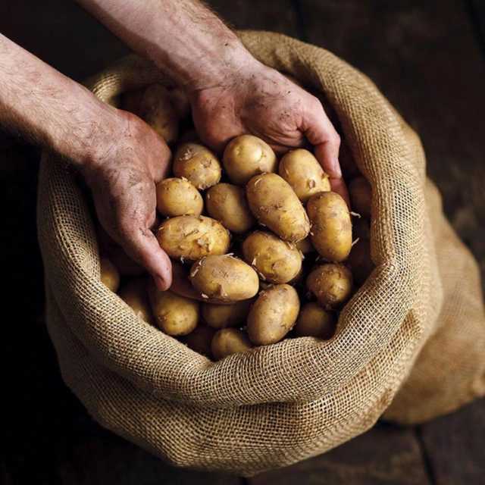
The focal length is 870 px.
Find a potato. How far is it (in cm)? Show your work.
Pixel: (192, 237)
Endpoints: (156, 236), (229, 239)
Apparent span = √((229 - 156)² + (239 - 236)²) = 73 px
True span ≈ 6.4 cm
Depth = focal length · true span / apparent span = 870 · 6.4 / 73 = 76.3 cm
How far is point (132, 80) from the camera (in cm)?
84.5
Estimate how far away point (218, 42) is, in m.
0.807
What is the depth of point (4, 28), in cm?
100.9
